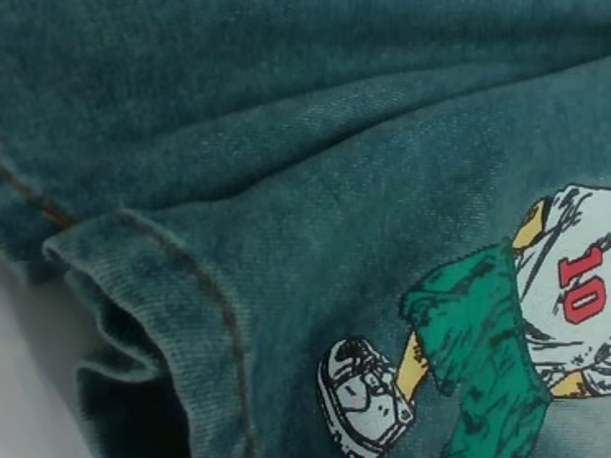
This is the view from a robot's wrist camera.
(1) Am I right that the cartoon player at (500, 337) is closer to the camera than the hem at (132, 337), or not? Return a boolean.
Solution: False
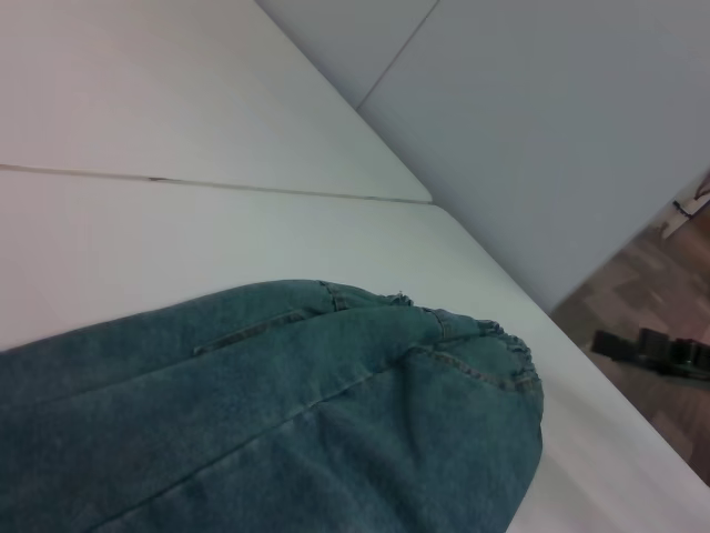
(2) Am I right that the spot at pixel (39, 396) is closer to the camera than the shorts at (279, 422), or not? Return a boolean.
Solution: True
